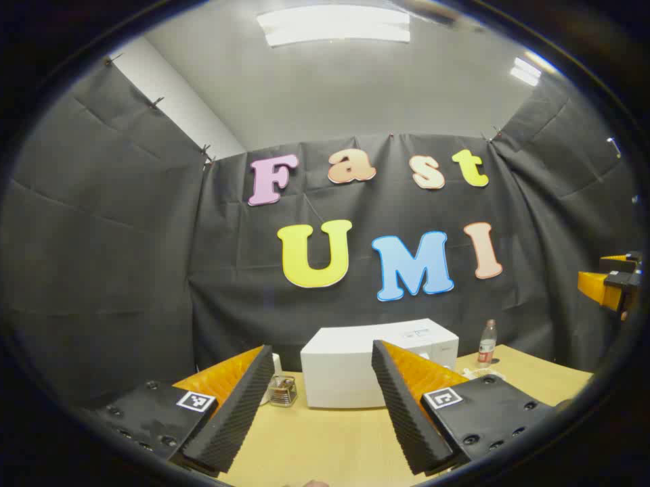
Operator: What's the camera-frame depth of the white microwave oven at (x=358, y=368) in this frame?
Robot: 48.9 centimeters
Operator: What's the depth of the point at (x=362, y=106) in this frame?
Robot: 207.8 centimeters
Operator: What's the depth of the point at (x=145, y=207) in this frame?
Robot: 76.7 centimeters
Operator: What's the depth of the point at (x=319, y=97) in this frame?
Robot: 199.1 centimeters
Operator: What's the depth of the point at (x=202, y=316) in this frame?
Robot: 93.0 centimeters
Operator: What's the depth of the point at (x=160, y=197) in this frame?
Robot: 86.8 centimeters
